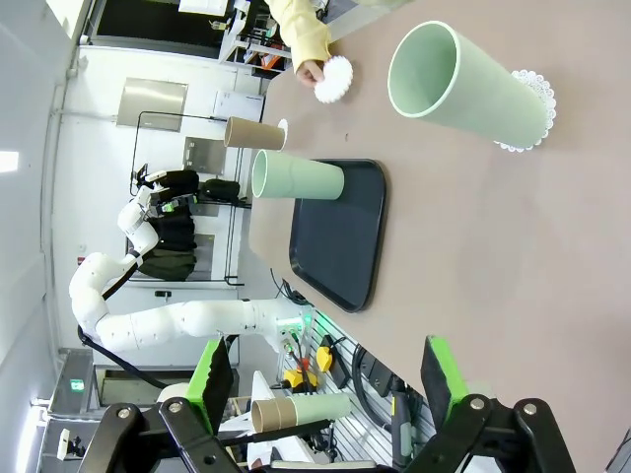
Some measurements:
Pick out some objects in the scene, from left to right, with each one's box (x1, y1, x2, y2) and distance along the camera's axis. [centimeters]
1. metal clothes rack: [125, 110, 247, 287]; 453.2 cm
2. brown cardboard cup: [224, 117, 285, 151]; 90.0 cm
3. light green cup: [251, 150, 344, 200]; 59.3 cm
4. brown cardboard cup: [251, 398, 297, 433]; 77.3 cm
5. yellow emergency stop device: [284, 370, 318, 388]; 102.4 cm
6. black tray: [289, 160, 386, 312]; 68.7 cm
7. light green cup: [289, 393, 352, 425]; 85.5 cm
8. light green cup: [387, 21, 547, 148]; 30.6 cm

